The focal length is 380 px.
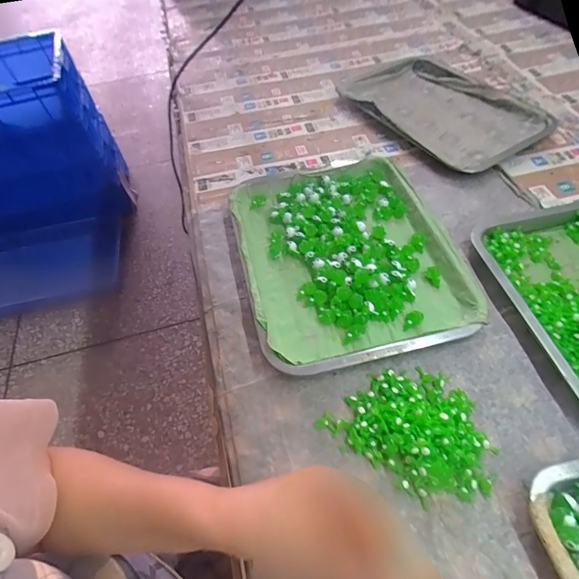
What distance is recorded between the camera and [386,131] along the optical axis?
60.0 cm

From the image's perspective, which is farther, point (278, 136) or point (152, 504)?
point (278, 136)

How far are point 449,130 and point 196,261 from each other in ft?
1.443

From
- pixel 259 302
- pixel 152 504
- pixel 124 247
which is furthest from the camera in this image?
pixel 124 247

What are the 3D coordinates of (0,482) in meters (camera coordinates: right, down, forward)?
(-0.207, 0.138, 0.272)

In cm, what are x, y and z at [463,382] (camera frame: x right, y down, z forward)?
(17.0, 9.1, 37.1)

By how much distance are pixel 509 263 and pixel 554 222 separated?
0.094 meters

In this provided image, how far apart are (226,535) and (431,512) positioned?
17.0 cm

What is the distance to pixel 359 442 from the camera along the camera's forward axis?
1.117ft

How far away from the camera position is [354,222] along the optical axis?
0.486 m

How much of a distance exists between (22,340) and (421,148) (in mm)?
1402

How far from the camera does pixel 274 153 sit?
596mm

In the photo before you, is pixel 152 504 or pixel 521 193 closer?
pixel 152 504

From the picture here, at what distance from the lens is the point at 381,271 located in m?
0.436

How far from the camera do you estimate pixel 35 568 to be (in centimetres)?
22.1

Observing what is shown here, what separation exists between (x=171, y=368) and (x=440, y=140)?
0.980 meters

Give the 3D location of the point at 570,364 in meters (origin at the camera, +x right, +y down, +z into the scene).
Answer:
(0.269, 0.072, 0.362)

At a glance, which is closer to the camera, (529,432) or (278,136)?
(529,432)

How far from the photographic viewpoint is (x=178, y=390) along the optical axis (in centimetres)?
115.9

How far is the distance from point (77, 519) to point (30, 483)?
4.5cm

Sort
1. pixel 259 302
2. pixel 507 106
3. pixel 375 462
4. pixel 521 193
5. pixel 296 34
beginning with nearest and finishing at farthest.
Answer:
pixel 375 462
pixel 259 302
pixel 521 193
pixel 507 106
pixel 296 34

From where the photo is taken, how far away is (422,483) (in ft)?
1.044

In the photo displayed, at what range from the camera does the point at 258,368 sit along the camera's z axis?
0.393 metres
